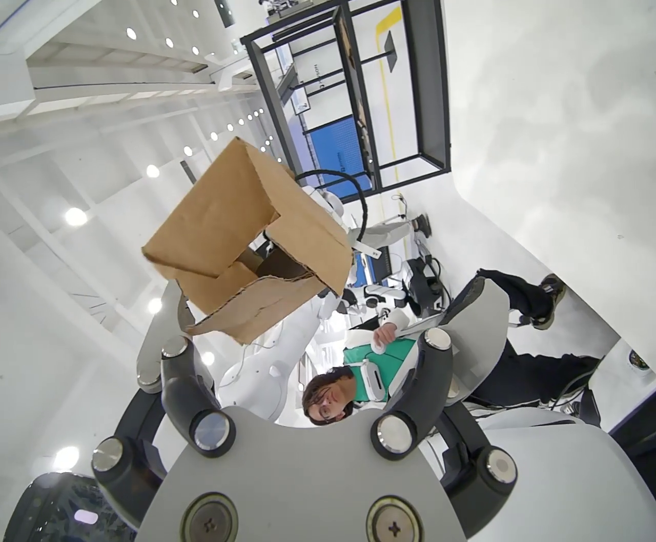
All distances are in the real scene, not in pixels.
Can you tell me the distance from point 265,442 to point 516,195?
408 mm

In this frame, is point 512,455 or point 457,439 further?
point 512,455

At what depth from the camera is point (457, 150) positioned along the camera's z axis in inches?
16.52

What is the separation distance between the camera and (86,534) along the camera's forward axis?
35.9 cm

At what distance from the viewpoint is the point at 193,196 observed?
0.433 ft

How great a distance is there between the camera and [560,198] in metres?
0.234

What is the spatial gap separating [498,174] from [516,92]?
0.368 ft

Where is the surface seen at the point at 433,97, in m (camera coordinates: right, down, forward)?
(0.571, -0.761, 1.019)

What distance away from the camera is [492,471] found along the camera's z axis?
57 millimetres

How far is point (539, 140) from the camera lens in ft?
0.785

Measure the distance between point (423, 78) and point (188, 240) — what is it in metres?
1.393

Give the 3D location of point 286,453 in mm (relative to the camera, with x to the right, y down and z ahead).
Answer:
(-4, 43, 58)

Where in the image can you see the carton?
(241, 231)

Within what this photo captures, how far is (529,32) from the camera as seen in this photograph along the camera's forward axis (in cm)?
20.0

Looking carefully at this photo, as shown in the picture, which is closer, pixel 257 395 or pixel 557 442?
pixel 557 442

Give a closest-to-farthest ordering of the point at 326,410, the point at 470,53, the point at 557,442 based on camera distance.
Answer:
the point at 557,442 < the point at 470,53 < the point at 326,410

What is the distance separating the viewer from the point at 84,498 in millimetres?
396

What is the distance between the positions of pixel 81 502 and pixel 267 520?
23.89 inches
